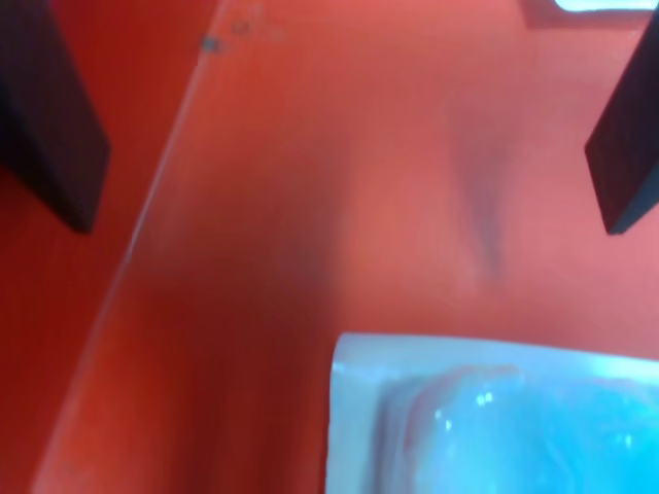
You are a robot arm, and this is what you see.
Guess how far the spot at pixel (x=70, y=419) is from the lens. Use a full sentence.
The range from the camera to the spot at pixel (x=70, y=419) is 121 millimeters.
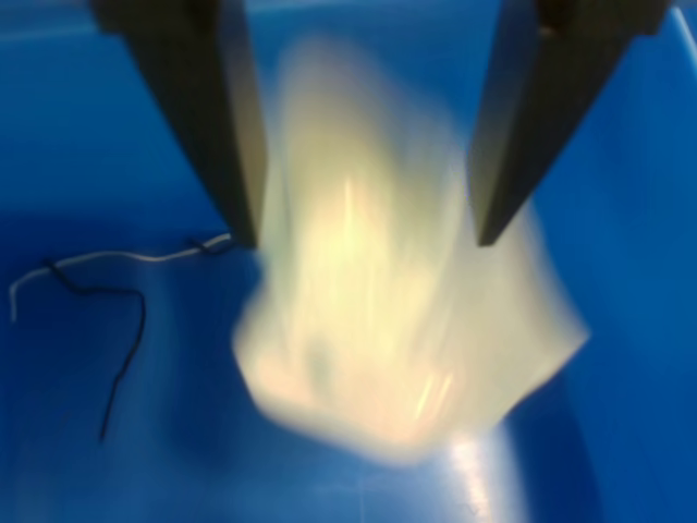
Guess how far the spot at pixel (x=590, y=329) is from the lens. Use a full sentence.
The range from the camera to the spot at pixel (x=590, y=329) is 214 millimeters.
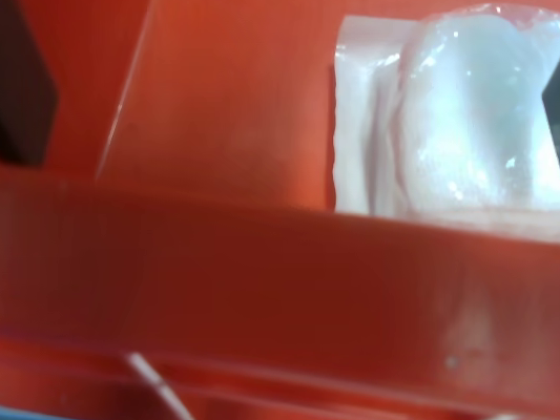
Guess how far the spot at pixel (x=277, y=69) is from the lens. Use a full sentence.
The range from the camera to the spot at pixel (x=277, y=69) is 157 millimeters.
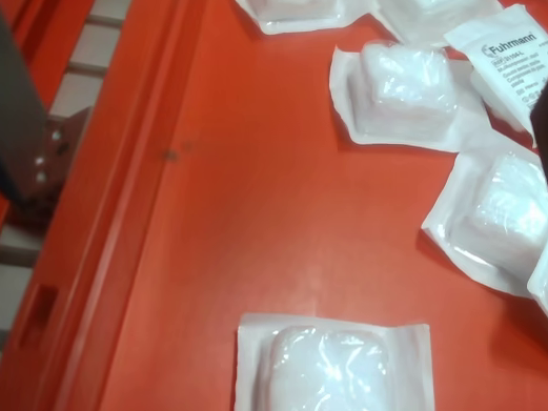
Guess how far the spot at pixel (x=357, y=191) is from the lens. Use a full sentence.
The range from the camera to the spot at pixel (x=357, y=191) is 333 millimeters.
